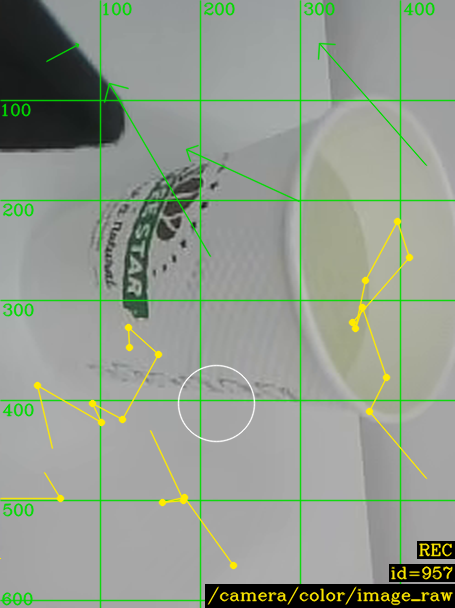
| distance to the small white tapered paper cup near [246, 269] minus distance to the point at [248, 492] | -155 millimetres |
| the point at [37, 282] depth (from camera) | 279 millimetres |
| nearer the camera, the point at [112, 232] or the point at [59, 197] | The point at [112, 232] |
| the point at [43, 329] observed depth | 282 millimetres |
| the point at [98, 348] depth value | 268 millimetres |
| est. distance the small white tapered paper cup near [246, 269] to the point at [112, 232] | 60 millimetres |
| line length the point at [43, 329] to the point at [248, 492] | 126 millimetres |
